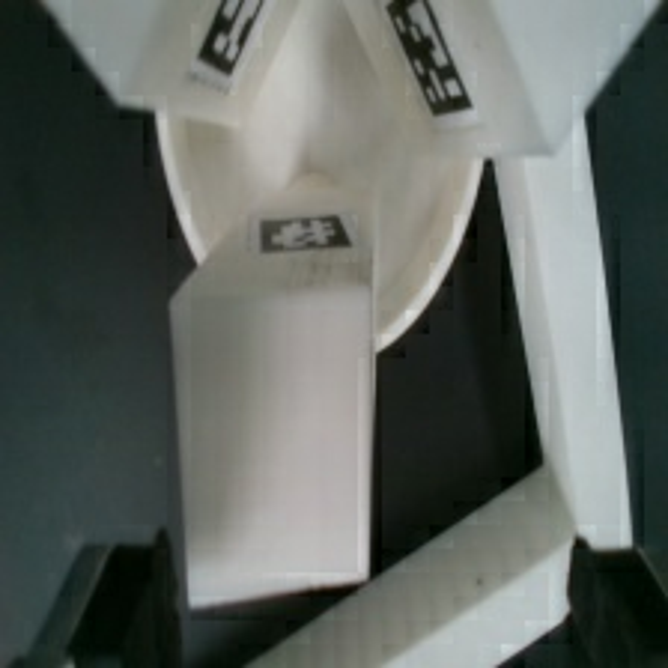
The white rectangular plastic leg block at 275,359 — depth? No need to be exact. Write numbers in words. -> Eight centimetres
Planning a pinch grasp: is the white rectangular plastic leg block at 275,359 narrower than the 7.4 centimetres finger gap? (Y/N) -> Y
